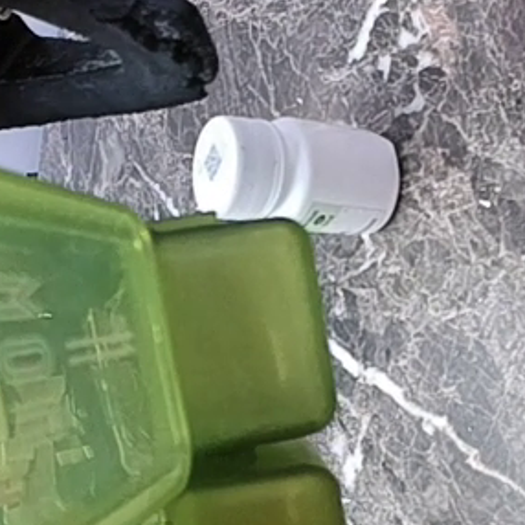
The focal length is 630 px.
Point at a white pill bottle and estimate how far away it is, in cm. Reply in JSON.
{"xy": [329, 178], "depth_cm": 15.3}
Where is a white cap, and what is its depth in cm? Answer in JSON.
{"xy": [239, 153], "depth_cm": 14.3}
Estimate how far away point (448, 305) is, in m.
0.153
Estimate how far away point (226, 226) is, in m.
0.072
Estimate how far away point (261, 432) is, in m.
0.069
